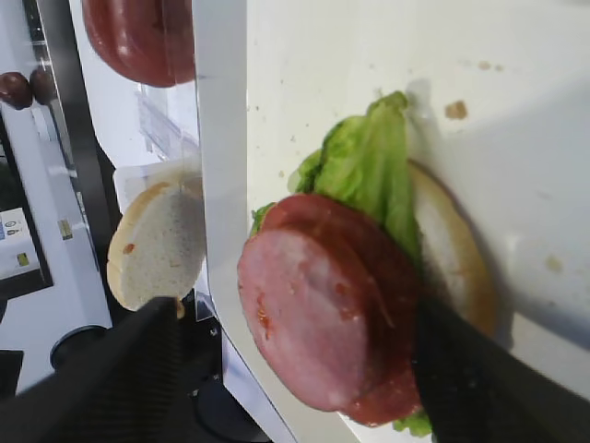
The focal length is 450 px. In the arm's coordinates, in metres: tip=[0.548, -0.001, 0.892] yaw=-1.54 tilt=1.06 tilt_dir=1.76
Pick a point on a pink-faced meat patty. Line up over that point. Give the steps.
Pink-faced meat patty: pixel (308, 323)
Spot straight below the gripper: (342, 313)
Offset right in the picture ~ -0.011 m
Offset up in the picture ~ -0.012 m
Picture right, in the arm's axes = (cos(yaw), sin(yaw)) = (cos(-1.54), sin(-1.54)) = (0.031, -1.000)
Picture up, in the arm's axes = (-sin(yaw), cos(yaw)) = (1.000, 0.031)
Move = offset right * picture right + offset up * picture up = -0.011 * (0.031, -1.000) + (-0.012) * (1.000, 0.031) = (-0.012, 0.011) m
New position = tip + move = (0.548, -0.001) + (-0.012, 0.011) = (0.536, 0.010) m
Length of the move = sqrt((-0.012)**2 + 0.011**2) = 0.016 m
Lined up to begin with (within 0.02 m)? 0.016 < 0.02, so yes
